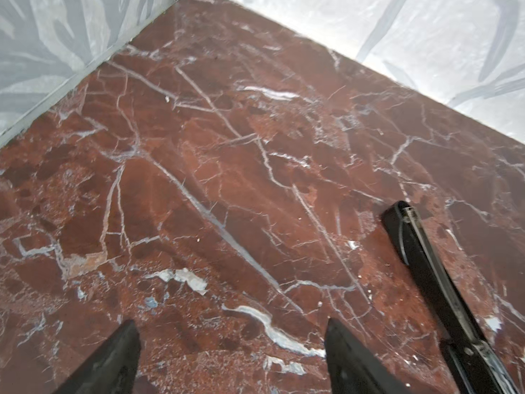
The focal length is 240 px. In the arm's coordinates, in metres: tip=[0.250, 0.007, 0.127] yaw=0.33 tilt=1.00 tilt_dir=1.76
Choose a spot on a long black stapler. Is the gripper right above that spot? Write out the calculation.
Long black stapler: pixel (488, 389)
Spot straight below the gripper: (197, 339)
Gap right in the image ≈ 0.255 m
Gap up in the image ≈ -0.040 m
Image right, in the arm's axes = (cos(yaw), sin(yaw)) = (cos(0.33), sin(0.33)) = (0.946, 0.324)
Image up, in the arm's axes = (-sin(yaw), cos(yaw)) = (-0.324, 0.946)
Move = gap right × image right + gap up × image up = 0.255 × (0.946, 0.324) + (-0.040) × (-0.324, 0.946) = (0.254, 0.045) m
Target = tip + move = (0.250, 0.007) + (0.254, 0.045) = (0.504, 0.052) m
Distance to move = √(0.254² + 0.045²) = 0.258 m
Lined up (within 0.02 m)? 0.258 ≥ 0.02, so no
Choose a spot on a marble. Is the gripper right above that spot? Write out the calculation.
Marble: pixel (183, 203)
Spot straight below the gripper: (197, 339)
Gap right in the image ≈ -0.021 m
Gap up in the image ≈ 0.116 m
Image right, in the arm's axes = (cos(yaw), sin(yaw)) = (cos(0.33), sin(0.33)) = (0.946, 0.324)
Image up, in the arm's axes = (-sin(yaw), cos(yaw)) = (-0.324, 0.946)
Move = gap right × image right + gap up × image up = -0.021 × (0.946, 0.324) + 0.116 × (-0.324, 0.946) = (-0.057, 0.103) m
Target = tip + move = (0.250, 0.007) + (-0.057, 0.103) = (0.193, 0.110) m
Distance to move = √((-0.057)² + 0.103²) = 0.118 m
Lined up (within 0.02 m)? 0.118 ≥ 0.02, so no
